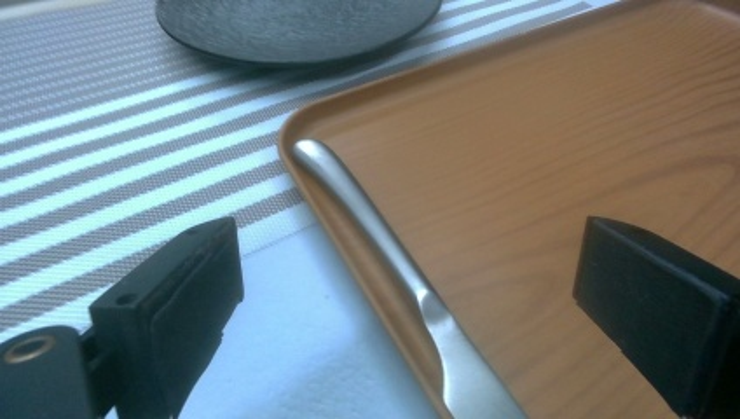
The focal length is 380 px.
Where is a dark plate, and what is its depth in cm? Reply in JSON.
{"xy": [273, 32], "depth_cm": 26.6}
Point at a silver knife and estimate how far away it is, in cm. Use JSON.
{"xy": [477, 397], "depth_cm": 12.9}
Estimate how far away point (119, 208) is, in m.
0.179
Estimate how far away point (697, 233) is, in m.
0.173
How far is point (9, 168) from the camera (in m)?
0.194
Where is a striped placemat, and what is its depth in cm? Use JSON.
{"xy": [140, 124], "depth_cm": 21.7}
